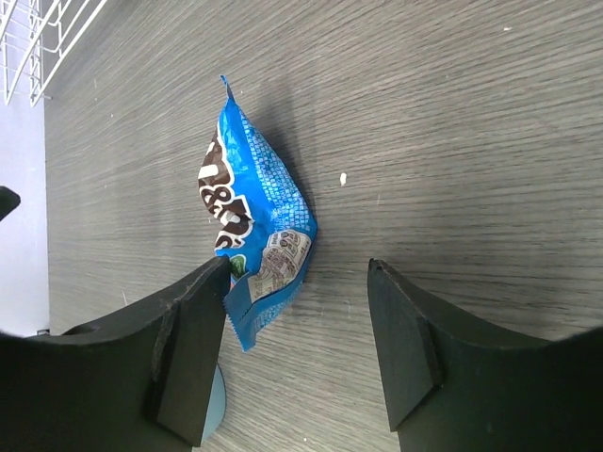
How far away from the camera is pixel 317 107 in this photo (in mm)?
180

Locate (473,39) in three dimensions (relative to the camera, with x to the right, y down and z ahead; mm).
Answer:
(60, -66, 129)

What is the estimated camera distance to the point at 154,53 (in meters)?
0.301

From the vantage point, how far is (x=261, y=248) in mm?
162

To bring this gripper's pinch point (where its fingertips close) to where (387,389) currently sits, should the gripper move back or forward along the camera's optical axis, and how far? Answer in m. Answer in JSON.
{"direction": "back", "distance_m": 0.037}

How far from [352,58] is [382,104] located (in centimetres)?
2.8

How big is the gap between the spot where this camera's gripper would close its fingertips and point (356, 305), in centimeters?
3.6

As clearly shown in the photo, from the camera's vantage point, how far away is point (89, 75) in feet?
1.365

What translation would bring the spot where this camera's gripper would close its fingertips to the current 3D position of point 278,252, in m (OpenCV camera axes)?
(-0.008, -0.006, 0.010)

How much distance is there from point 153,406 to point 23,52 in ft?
2.334

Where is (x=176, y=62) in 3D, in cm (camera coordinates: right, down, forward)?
(-9.5, -12.3, 27.6)

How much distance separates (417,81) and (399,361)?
105mm

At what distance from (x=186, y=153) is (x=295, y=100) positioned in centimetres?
11.3

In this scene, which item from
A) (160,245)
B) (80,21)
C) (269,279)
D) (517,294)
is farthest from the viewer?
(80,21)

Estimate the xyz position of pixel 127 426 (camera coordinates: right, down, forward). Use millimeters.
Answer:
(-33, 38, 69)

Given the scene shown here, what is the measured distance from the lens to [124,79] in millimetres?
345

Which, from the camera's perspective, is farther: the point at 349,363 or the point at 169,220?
the point at 169,220

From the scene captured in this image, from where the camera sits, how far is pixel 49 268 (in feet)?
1.843

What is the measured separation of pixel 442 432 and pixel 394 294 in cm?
3.8

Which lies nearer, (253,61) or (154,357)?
(154,357)

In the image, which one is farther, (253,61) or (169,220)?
(169,220)

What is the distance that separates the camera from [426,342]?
7.8cm

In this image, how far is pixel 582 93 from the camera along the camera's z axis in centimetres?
10.8

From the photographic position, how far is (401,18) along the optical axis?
0.148m

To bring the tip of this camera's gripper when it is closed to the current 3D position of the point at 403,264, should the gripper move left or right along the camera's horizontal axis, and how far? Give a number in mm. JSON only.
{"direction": "right", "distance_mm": 44}

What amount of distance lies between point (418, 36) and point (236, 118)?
8.2 cm

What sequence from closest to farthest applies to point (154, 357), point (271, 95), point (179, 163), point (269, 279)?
point (154, 357)
point (269, 279)
point (271, 95)
point (179, 163)
